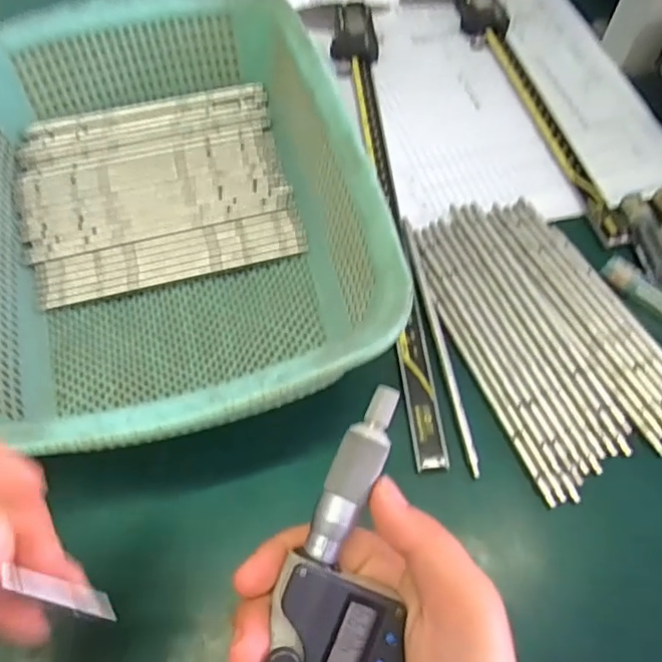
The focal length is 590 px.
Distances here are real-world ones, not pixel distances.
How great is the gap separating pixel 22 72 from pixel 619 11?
0.401 m

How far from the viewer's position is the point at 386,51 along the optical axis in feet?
1.489

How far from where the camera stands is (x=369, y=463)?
223 millimetres

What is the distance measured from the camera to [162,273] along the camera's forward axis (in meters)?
0.355

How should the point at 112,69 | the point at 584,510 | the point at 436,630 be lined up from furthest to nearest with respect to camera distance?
the point at 584,510 → the point at 112,69 → the point at 436,630

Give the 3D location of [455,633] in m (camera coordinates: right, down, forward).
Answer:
(0.041, 0.100, 0.195)

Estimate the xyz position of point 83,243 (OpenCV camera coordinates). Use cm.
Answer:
(-15.2, -5.4, 35.9)

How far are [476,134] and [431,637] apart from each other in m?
0.327

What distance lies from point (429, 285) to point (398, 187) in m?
0.080

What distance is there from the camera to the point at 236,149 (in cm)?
38.9

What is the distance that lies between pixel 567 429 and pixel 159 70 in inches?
13.73

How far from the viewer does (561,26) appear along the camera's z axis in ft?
1.504

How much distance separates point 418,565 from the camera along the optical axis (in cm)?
20.9

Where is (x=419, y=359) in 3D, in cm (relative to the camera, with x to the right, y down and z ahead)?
(4.9, 1.6, 33.0)

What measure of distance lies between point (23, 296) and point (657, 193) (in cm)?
39.4

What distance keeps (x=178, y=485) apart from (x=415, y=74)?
0.333 m

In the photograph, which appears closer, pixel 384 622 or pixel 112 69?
pixel 384 622

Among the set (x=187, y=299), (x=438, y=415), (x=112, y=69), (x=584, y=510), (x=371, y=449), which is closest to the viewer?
(x=371, y=449)

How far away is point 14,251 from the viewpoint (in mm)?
353

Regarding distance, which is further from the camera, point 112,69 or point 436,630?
point 112,69

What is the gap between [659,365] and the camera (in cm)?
32.7

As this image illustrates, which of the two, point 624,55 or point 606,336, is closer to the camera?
point 606,336

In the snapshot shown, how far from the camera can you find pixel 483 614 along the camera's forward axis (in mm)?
196
